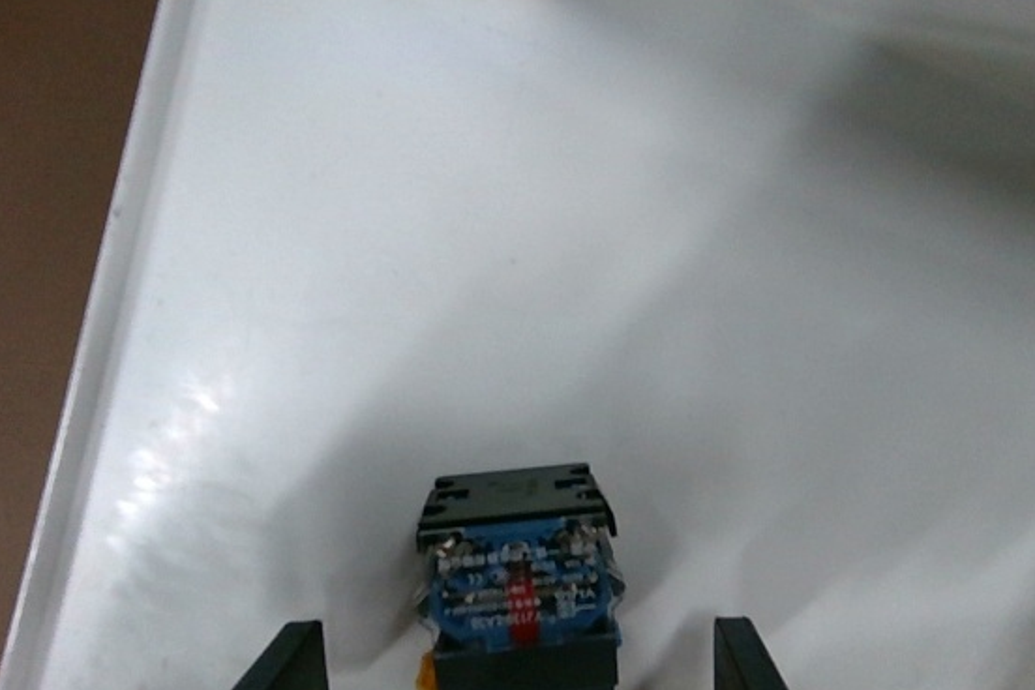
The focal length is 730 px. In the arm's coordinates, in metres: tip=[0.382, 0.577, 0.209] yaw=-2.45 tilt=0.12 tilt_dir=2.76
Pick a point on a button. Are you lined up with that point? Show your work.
Button: at (520, 623)
Going straight down, the gripper lands at: (519, 636)
Error right in the image ≈ 0.000 m
Error up in the image ≈ 0.016 m
Image right, in the arm's axes = (cos(yaw), sin(yaw)) = (cos(-2.45), sin(-2.45)) = (-0.770, -0.638)
Image up, in the arm's axes = (-sin(yaw), cos(yaw)) = (0.638, -0.770)
Move = error right · image right + error up · image up = 0.000 · (-0.770, -0.638) + 0.016 · (0.638, -0.770) = (0.010, -0.012) m
New position = tip + move = (0.382, 0.577) + (0.010, -0.012) = (0.392, 0.565) m
Length of the move = √(0.010² + (-0.012)²) = 0.016 m
Lined up (within 0.02 m)? 0.016 < 0.02, so yes
